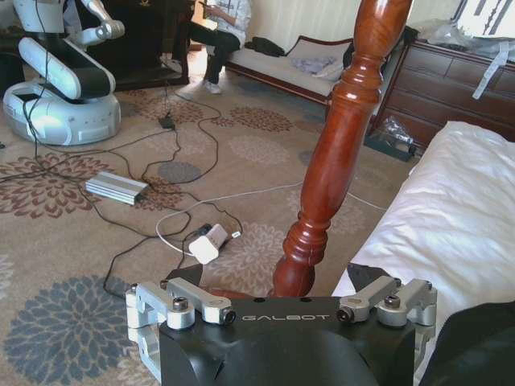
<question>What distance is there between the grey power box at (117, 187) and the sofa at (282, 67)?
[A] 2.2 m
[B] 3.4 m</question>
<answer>[A] 2.2 m</answer>
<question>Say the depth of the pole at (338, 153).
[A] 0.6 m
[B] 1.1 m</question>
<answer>[A] 0.6 m</answer>
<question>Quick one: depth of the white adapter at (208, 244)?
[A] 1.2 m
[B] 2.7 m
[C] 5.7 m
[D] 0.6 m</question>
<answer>[A] 1.2 m</answer>
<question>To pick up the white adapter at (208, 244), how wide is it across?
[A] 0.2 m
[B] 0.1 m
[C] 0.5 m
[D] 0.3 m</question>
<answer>[B] 0.1 m</answer>
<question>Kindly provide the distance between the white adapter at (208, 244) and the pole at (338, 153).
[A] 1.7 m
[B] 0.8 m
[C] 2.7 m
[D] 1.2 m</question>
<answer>[B] 0.8 m</answer>
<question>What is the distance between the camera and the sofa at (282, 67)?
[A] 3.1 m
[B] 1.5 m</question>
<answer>[A] 3.1 m</answer>
